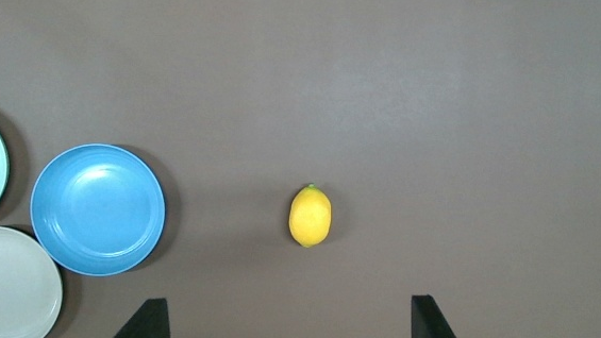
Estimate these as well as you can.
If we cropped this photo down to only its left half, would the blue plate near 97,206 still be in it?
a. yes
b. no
a
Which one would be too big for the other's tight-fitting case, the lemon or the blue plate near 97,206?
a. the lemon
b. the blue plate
b
